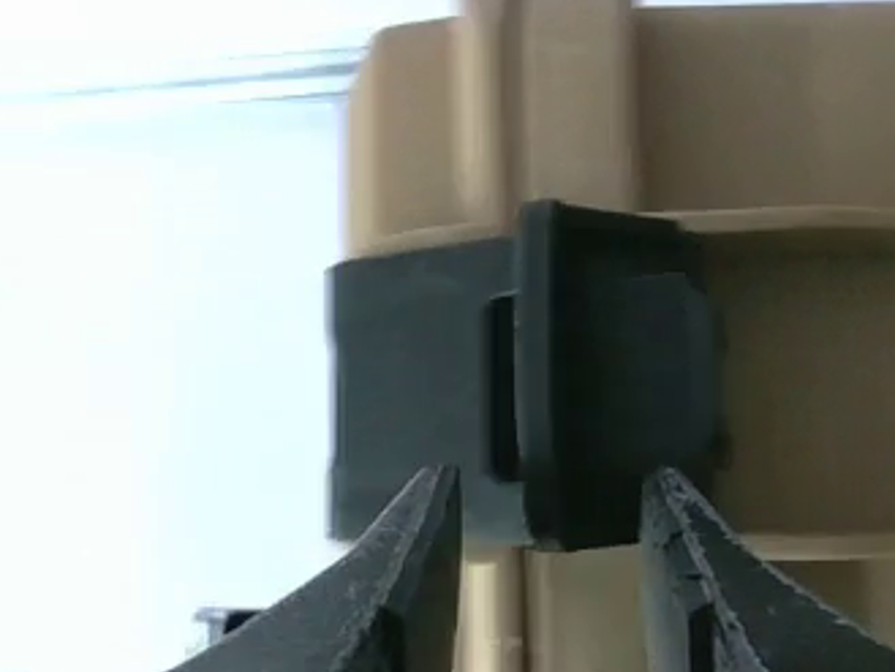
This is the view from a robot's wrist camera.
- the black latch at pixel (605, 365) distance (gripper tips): 0.023 m
